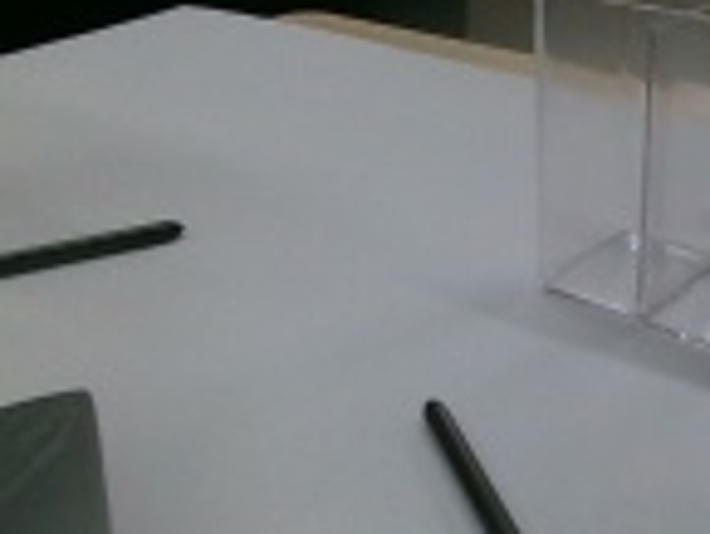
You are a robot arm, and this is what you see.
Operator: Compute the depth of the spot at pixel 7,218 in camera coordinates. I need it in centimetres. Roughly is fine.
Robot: 44
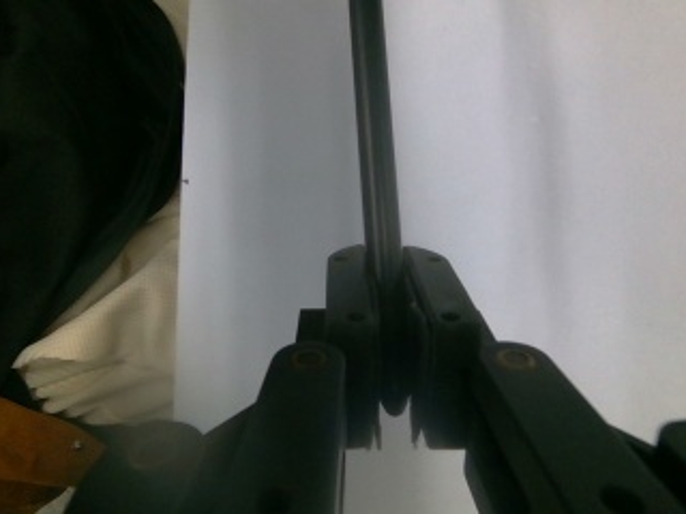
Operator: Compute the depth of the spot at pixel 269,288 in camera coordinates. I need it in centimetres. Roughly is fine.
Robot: 19
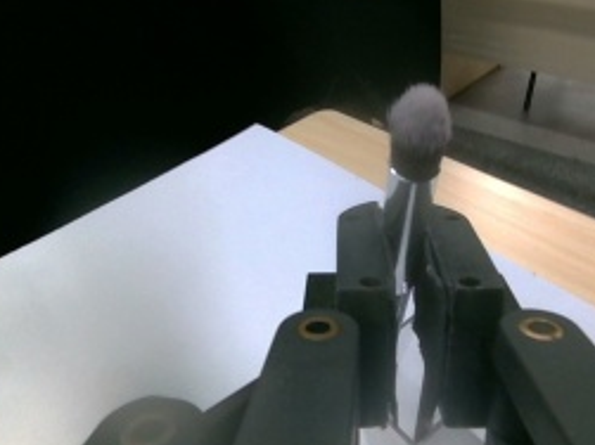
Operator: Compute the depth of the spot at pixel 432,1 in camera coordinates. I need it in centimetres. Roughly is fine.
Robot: 120
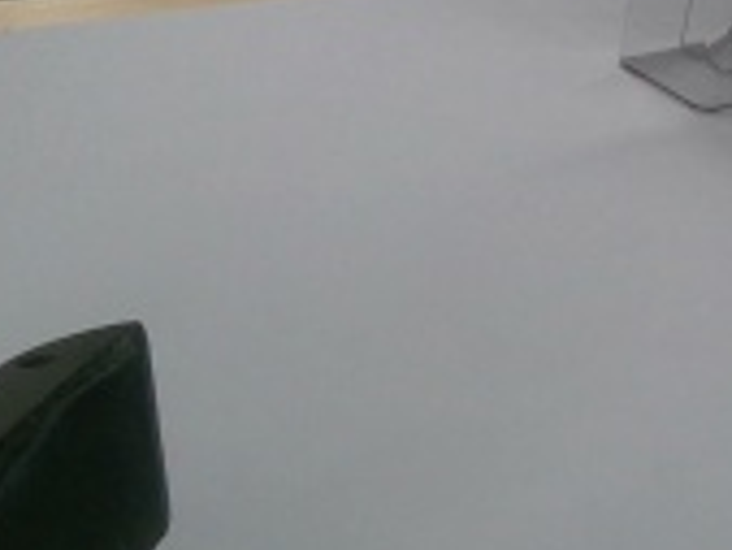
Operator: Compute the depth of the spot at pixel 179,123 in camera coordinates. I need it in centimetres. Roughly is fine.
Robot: 36
